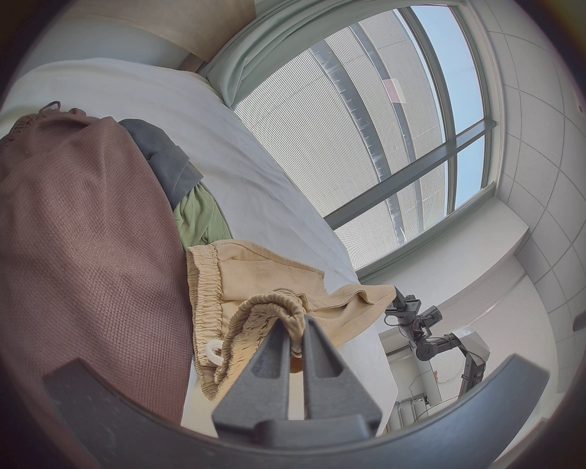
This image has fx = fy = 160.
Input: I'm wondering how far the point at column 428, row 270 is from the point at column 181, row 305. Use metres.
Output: ~2.405 m
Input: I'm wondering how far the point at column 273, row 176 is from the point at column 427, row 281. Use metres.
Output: ~2.163 m
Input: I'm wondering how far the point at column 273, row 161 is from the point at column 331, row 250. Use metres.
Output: ~0.666 m
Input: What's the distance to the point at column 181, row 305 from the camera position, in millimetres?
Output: ~129 mm
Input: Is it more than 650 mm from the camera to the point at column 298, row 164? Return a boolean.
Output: true
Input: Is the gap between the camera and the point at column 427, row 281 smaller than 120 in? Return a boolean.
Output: true
